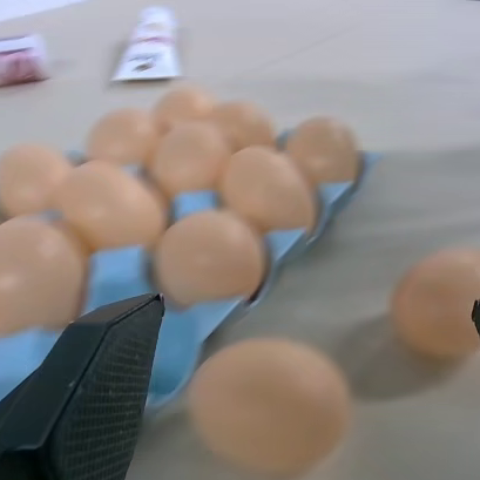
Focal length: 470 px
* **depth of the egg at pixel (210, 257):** 6.5 inches
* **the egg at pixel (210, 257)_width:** 1.6 inches
